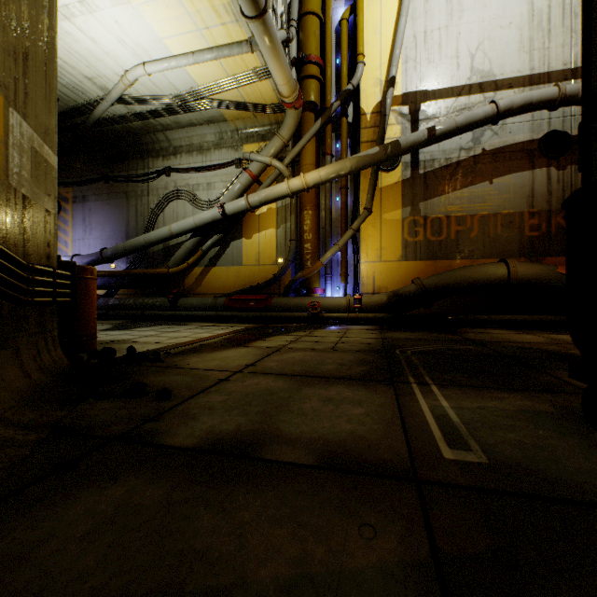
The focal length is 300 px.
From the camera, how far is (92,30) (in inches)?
281

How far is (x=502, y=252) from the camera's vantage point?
906cm

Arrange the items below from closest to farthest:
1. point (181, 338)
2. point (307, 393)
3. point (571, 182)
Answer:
point (307, 393), point (181, 338), point (571, 182)

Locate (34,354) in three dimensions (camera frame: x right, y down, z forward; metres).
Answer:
(-2.03, 0.44, 2.30)

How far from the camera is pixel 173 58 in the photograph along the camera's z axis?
25.6 ft

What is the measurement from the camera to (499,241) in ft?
29.8

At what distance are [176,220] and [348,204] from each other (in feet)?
22.0

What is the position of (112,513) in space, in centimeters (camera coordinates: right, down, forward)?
(-64, 74, 103)

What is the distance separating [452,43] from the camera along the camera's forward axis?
939cm

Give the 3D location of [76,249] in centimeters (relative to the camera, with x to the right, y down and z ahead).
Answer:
(-964, -213, 1299)

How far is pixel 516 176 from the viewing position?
8.97m

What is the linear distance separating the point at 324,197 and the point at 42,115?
9.14 m

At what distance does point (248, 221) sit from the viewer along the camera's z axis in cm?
1105

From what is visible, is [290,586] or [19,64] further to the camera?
[19,64]

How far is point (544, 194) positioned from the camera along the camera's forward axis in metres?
8.80

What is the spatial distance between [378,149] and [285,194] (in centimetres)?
304

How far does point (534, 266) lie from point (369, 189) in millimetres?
5036

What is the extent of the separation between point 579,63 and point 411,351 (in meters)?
10.8

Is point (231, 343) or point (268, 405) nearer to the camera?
point (268, 405)

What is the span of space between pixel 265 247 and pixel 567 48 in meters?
10.7

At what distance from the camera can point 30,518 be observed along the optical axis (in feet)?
3.32

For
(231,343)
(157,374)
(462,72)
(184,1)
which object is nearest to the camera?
(157,374)
